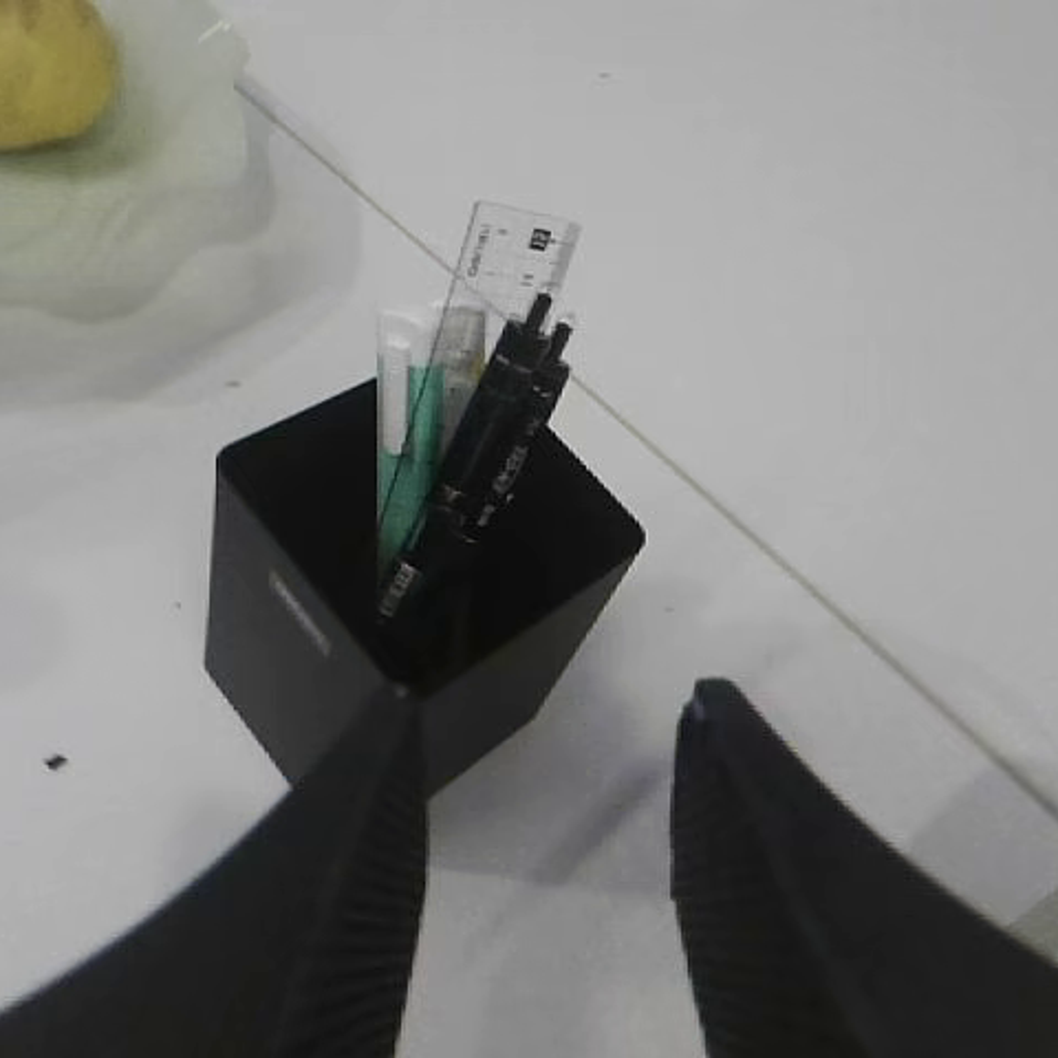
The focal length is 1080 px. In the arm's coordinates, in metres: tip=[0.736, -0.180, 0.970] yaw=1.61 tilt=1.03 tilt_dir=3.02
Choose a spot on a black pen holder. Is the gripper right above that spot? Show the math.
Black pen holder: at (298, 649)
Spot straight below the gripper: (331, 993)
Error right in the picture ≈ -0.022 m
Error up in the picture ≈ 0.060 m
Picture right, in the arm's axes = (cos(yaw), sin(yaw)) = (cos(1.61), sin(1.61)) = (-0.039, 0.999)
Picture up, in the arm's axes = (-sin(yaw), cos(yaw)) = (-0.999, -0.039)
Move = error right × picture right + error up × picture up = -0.022 × (-0.039, 0.999) + 0.060 × (-0.999, -0.039) = (-0.059, -0.024) m
New position = tip + move = (0.736, -0.180) + (-0.059, -0.024) = (0.677, -0.204) m
Length of the move = √((-0.059)² + (-0.024)²) = 0.064 m
Lined up (within 0.02 m)? 0.064 ≥ 0.02, so no
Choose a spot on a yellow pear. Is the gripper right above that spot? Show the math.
Yellow pear: at (9, 76)
Spot straight below the gripper: (331, 993)
Error right in the picture ≈ -0.141 m
Error up in the picture ≈ 0.287 m
Picture right, in the arm's axes = (cos(yaw), sin(yaw)) = (cos(1.61), sin(1.61)) = (-0.039, 0.999)
Picture up, in the arm's axes = (-sin(yaw), cos(yaw)) = (-0.999, -0.039)
Move = error right × picture right + error up × picture up = -0.141 × (-0.039, 0.999) + 0.287 × (-0.999, -0.039) = (-0.281, -0.152) m
New position = tip + move = (0.736, -0.180) + (-0.281, -0.152) = (0.455, -0.332) m
Length of the move = √((-0.281)² + (-0.152)²) = 0.319 m
Lined up (within 0.02 m)? 0.319 ≥ 0.02, so no
